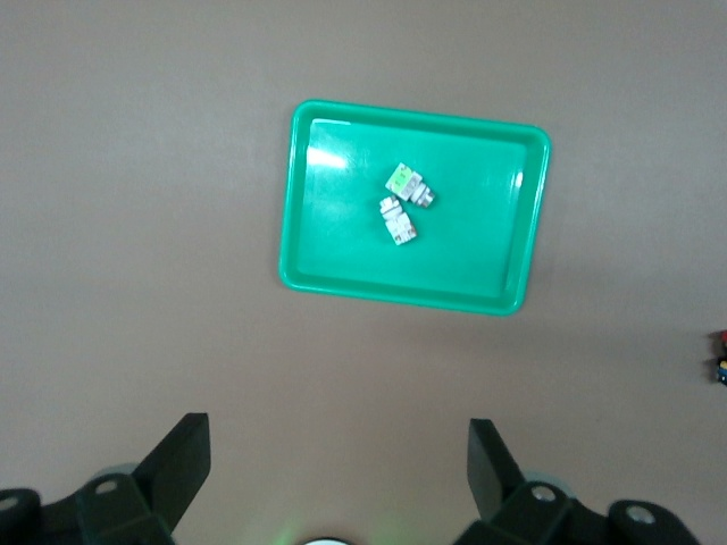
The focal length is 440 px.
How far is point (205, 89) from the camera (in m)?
0.58
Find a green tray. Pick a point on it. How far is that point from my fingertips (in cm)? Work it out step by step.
Where the fingertips would meet: pixel (339, 443), depth: about 16.4 cm
Green tray: pixel (483, 167), depth: about 59.3 cm
Ahead = object depth - fingertip depth = 59.3 - 16.4 = 42.9 cm
Right of the fingertips: about 16.7 cm
Down from the fingertips: about -21.1 cm
Distance = sqrt(ahead^2 + right^2 + down^2) = sqrt(42.9^2 + 16.7^2 + (-21.1)^2) = 50.6 cm
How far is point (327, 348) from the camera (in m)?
0.64
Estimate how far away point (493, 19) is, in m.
0.56
